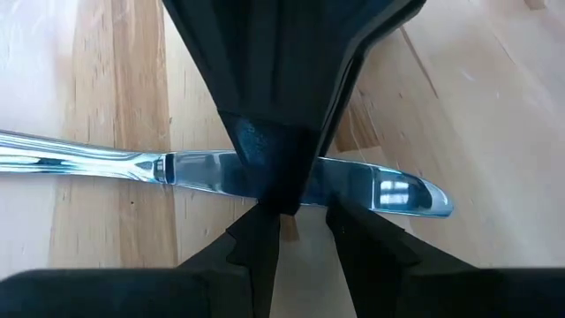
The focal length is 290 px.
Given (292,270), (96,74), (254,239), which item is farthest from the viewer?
(96,74)

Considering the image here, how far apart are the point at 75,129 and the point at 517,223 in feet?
0.571

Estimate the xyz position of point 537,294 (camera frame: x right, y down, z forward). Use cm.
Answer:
(3.1, 1.7, 3.5)

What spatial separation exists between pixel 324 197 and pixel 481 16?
12.0cm

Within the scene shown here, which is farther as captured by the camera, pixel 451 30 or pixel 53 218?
pixel 451 30

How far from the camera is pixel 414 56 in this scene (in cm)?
12.7

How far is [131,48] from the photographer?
13.2 centimetres

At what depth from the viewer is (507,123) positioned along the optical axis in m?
0.117

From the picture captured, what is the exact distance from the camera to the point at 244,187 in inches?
4.31

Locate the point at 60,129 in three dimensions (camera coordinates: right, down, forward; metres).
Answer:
(-0.091, -0.013, 0.117)

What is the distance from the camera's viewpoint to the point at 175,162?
0.111 m

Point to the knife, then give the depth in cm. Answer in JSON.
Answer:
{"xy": [354, 187], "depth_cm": 10.8}

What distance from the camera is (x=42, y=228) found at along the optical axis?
0.345 feet

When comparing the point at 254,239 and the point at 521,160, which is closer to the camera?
the point at 254,239

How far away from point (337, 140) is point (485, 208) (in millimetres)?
59

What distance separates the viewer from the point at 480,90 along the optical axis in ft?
0.400

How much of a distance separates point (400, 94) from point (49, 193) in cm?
14.6

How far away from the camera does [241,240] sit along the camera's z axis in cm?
6.8
